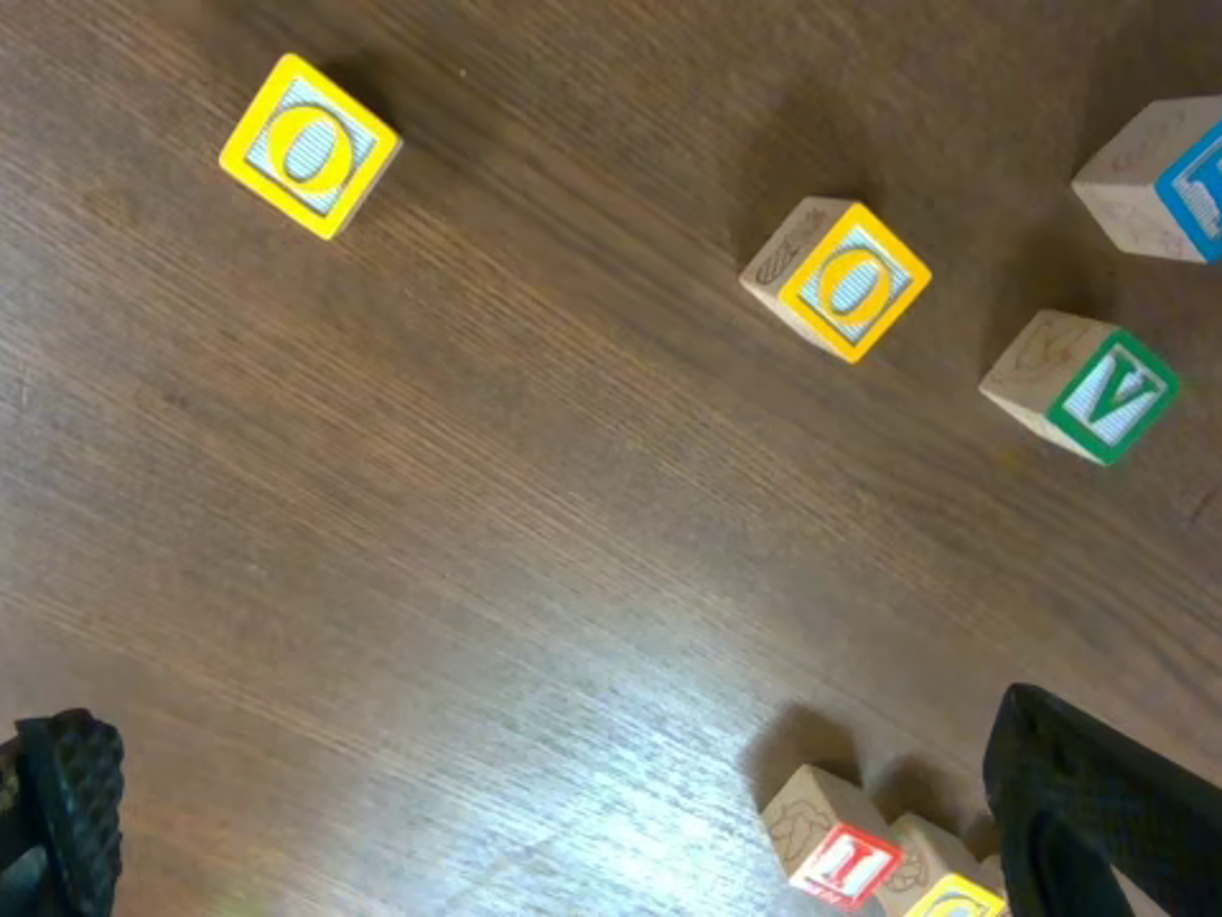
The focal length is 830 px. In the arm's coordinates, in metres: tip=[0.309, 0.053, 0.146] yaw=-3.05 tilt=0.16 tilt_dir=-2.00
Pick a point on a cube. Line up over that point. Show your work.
Cube: at (1179, 187)
Going straight down, the gripper lands at: (483, 407)
Gap right in the picture ≈ 0.179 m
Gap up in the picture ≈ 0.065 m
Picture right, in the arm's axes = (cos(yaw), sin(yaw)) = (cos(-3.05), sin(-3.05)) = (-0.996, -0.091)
Picture up, in the arm's axes = (-sin(yaw), cos(yaw)) = (0.091, -0.996)
Move = gap right × picture right + gap up × picture up = 0.179 × (-0.996, -0.091) + 0.065 × (0.091, -0.996) = (-0.172, -0.081) m
Goal = tip + move = (0.309, 0.053) + (-0.172, -0.081) = (0.137, -0.028) m
Length of the move = √((-0.172)² + (-0.081)²) = 0.190 m
Lined up to begin with (within 0.02 m)? 0.190 ≥ 0.02, so no
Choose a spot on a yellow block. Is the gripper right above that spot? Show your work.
Yellow block: at (859, 281)
Going straight down, the gripper lands at: (483, 407)
Gap right in the picture ≈ 0.096 m
Gap up in the picture ≈ 0.040 m
Picture right, in the arm's axes = (cos(yaw), sin(yaw)) = (cos(-3.05), sin(-3.05)) = (-0.996, -0.091)
Picture up, in the arm's axes = (-sin(yaw), cos(yaw)) = (0.091, -0.996)
Move = gap right × picture right + gap up × picture up = 0.096 × (-0.996, -0.091) + 0.040 × (0.091, -0.996) = (-0.092, -0.049) m
Goal = tip + move = (0.309, 0.053) + (-0.092, -0.049) = (0.217, 0.004) m
Length of the move = √((-0.092)² + (-0.049)²) = 0.104 m
Lined up (within 0.02 m)? 0.104 ≥ 0.02, so no
